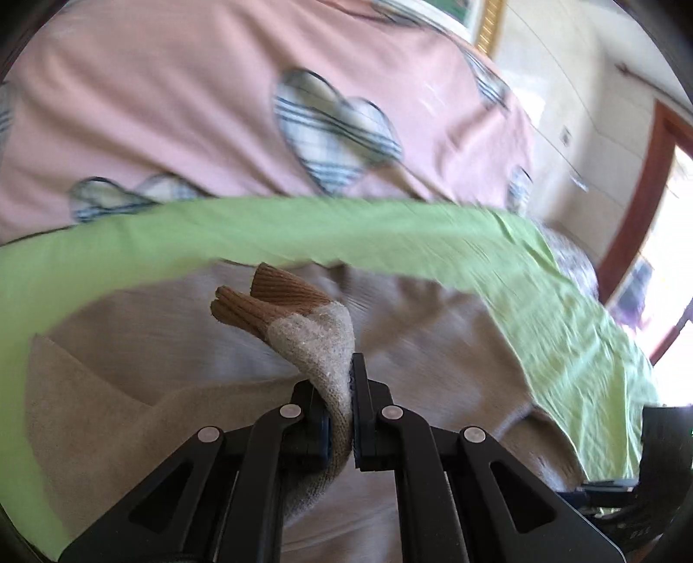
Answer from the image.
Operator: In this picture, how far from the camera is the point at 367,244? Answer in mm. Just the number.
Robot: 362
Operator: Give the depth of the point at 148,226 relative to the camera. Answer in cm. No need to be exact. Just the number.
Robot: 25
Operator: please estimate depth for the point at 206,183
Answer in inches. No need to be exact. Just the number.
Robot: 11
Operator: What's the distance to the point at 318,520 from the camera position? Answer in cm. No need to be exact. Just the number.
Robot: 13
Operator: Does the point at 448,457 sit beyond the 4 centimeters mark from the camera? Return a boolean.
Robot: True
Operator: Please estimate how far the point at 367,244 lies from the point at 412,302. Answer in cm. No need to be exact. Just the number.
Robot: 11
